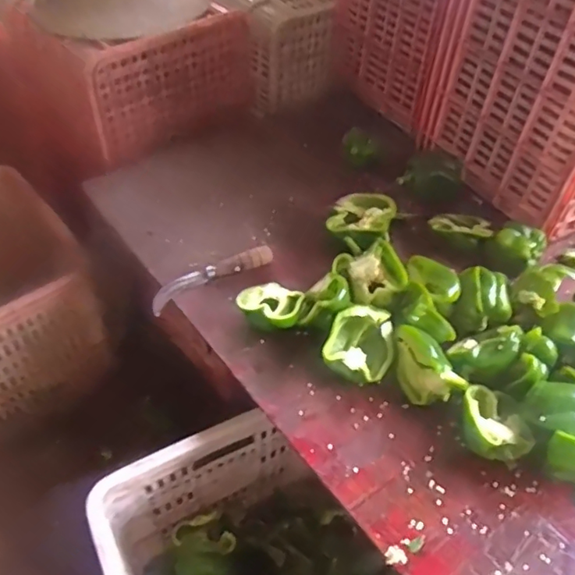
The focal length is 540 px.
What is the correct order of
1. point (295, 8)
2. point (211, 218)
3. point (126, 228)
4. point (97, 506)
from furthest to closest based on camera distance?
point (295, 8) > point (211, 218) > point (126, 228) > point (97, 506)

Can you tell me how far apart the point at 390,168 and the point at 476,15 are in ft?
1.022

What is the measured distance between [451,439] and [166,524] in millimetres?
477

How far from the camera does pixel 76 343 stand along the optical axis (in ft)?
3.961

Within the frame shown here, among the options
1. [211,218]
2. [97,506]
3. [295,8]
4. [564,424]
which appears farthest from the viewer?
[295,8]

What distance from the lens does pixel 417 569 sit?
52.5cm

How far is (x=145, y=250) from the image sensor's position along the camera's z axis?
33.67 inches

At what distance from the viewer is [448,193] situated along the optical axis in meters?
0.970

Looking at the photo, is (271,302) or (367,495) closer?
(367,495)

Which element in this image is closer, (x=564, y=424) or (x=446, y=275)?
(x=564, y=424)

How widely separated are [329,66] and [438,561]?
1184mm

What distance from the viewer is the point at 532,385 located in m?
0.615

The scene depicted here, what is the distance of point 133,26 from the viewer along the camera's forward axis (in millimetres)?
1211

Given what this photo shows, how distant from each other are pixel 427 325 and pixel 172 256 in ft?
1.386

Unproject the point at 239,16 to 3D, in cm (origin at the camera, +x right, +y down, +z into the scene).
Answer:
(-10.8, -60.2, 122.5)

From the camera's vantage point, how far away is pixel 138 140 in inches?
54.25

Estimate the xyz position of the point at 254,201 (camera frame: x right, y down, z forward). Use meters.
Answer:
(-0.066, -0.172, 1.095)

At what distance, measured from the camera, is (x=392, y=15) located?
1.040 m

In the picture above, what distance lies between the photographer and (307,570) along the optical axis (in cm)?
75.2

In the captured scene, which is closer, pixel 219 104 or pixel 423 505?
pixel 423 505

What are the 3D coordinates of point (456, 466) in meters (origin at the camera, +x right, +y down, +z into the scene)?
(0.188, 0.200, 0.602)

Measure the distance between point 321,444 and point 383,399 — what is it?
0.328 feet

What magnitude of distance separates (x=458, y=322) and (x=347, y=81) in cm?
75.2
